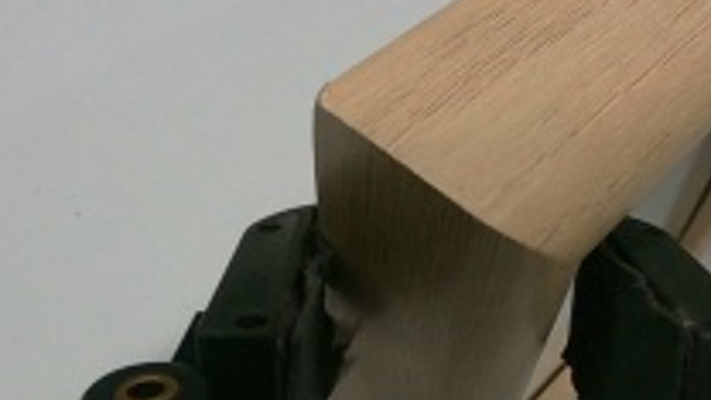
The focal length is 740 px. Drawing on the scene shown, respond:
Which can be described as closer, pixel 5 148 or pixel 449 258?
pixel 449 258

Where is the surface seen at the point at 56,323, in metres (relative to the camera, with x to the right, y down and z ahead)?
(-0.079, 0.033, 0.198)

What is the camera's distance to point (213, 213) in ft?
0.723

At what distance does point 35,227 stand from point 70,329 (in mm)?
37

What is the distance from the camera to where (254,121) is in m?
0.244

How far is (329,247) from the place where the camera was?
0.314 feet

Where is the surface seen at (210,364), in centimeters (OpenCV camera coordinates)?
(-1.4, 1.6, 7.3)

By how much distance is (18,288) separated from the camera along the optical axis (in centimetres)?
20.4

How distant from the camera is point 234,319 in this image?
2.97 inches

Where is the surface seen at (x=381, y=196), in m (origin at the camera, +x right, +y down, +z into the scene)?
(0.003, 0.000, 0.079)

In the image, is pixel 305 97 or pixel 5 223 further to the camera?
pixel 305 97

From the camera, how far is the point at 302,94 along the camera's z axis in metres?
0.252

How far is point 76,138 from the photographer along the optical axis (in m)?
0.238

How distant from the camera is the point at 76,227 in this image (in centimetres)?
21.7

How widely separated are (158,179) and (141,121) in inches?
1.02

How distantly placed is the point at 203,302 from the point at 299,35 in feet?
0.367

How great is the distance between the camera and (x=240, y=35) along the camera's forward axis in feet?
0.884

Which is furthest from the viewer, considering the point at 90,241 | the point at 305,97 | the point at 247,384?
the point at 305,97

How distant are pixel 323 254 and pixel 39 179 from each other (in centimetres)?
16.2

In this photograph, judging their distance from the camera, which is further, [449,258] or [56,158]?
[56,158]

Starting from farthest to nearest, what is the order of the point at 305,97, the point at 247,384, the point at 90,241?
the point at 305,97 → the point at 90,241 → the point at 247,384
